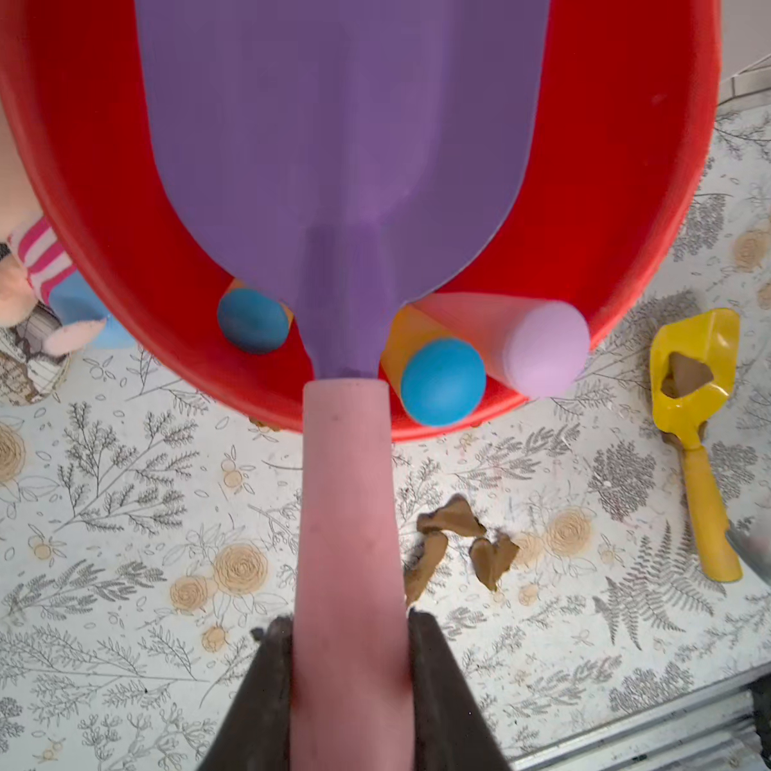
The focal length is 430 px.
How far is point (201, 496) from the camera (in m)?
0.313
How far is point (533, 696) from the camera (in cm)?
37.6
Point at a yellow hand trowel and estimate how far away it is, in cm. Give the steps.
Pixel: (692, 362)
Endpoints: (694, 317), (696, 547)
Size in the image = sqrt((696 - 694)^2 + (547 - 317)^2) = 230 px
Physical size: about 17.9 cm
Depth = focal length * physical size / size in the image = 430 * 17.9 / 230 = 33.5 cm
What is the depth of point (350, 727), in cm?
7.2
